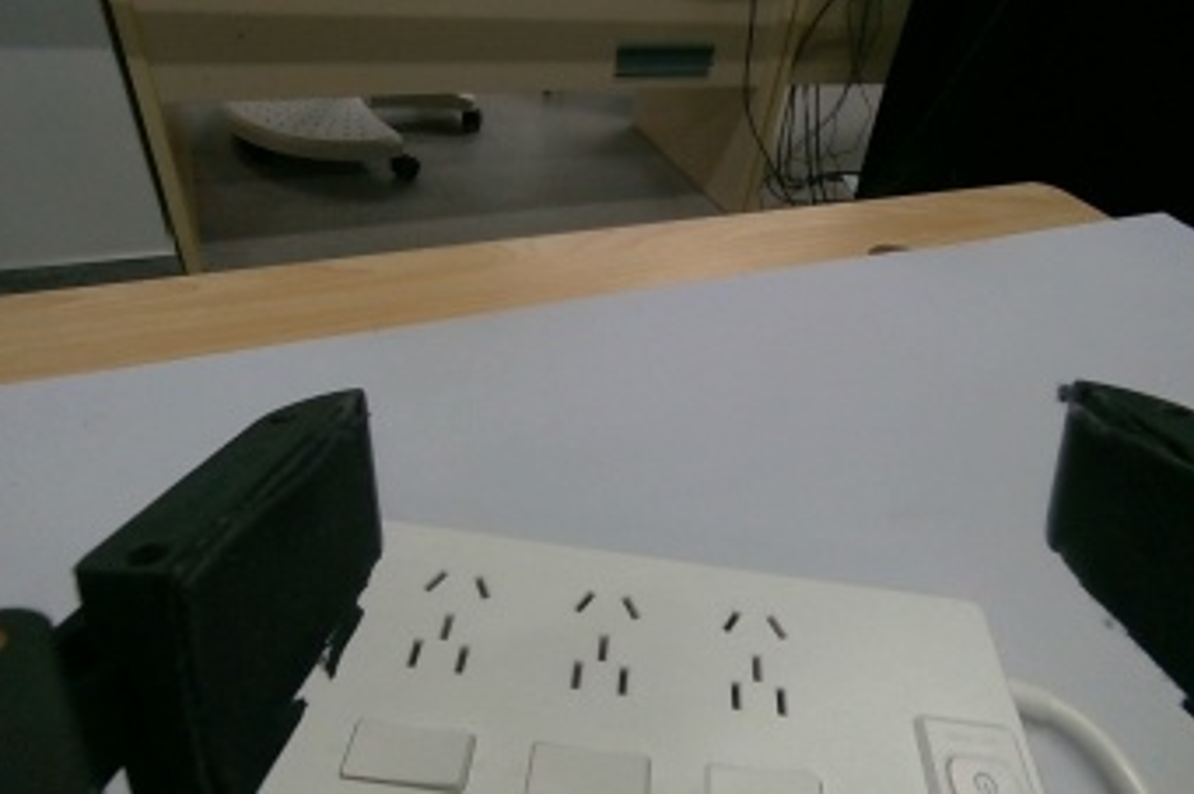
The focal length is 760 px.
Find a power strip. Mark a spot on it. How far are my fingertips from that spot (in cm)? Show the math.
Where the fingertips would meet: pixel (699, 425), depth: about 11.4 cm
Power strip: pixel (558, 669), depth: about 20.6 cm
Forward = object depth - fingertip depth = 20.6 - 11.4 = 9.2 cm
Right of the fingertips: about -3.0 cm
Down from the fingertips: about 7.3 cm
Straight-line distance = sqrt(forward^2 + right^2 + down^2) = sqrt(9.2^2 + (-3.0)^2 + 7.3^2) = 12.1 cm
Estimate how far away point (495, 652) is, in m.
0.207
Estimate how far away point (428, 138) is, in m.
1.955
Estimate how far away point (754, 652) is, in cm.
21.8
